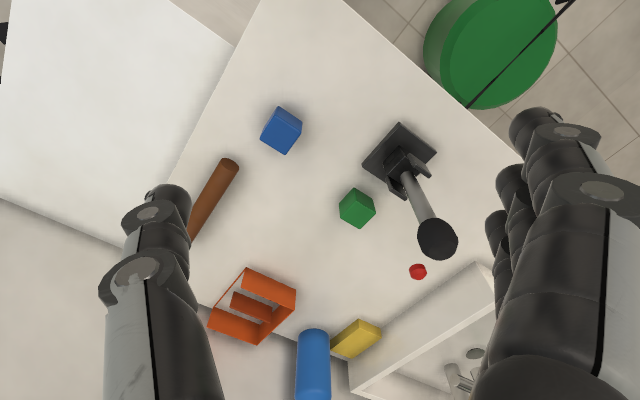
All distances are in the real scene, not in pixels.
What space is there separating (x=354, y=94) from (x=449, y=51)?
74.7cm

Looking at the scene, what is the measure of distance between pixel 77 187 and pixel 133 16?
15.87 inches

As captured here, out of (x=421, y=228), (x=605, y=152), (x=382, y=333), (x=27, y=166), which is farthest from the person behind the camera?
(x=605, y=152)

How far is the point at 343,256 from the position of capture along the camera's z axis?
0.70m

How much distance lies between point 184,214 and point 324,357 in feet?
2.55

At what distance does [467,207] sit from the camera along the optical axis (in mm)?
626

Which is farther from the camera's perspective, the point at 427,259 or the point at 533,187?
the point at 427,259

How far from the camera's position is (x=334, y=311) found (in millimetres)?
814

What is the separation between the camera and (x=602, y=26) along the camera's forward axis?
126.5 cm

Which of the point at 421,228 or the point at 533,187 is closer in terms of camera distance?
the point at 533,187

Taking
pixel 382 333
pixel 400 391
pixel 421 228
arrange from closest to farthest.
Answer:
1. pixel 421 228
2. pixel 382 333
3. pixel 400 391

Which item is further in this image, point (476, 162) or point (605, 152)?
point (605, 152)

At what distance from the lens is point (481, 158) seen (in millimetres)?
564

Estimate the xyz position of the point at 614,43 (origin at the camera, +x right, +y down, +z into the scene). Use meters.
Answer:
(1.237, -0.658, 1.300)

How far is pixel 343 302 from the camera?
0.79m

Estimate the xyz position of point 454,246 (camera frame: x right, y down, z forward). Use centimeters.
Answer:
(15.4, 5.3, 35.5)

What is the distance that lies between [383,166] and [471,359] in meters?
0.74

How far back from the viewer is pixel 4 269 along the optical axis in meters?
0.62

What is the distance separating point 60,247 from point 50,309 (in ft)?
0.50

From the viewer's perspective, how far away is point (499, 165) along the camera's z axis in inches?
22.55

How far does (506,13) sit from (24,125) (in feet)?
4.28

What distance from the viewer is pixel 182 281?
94 millimetres

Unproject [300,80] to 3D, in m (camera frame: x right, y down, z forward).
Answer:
(-0.031, -0.188, 0.486)
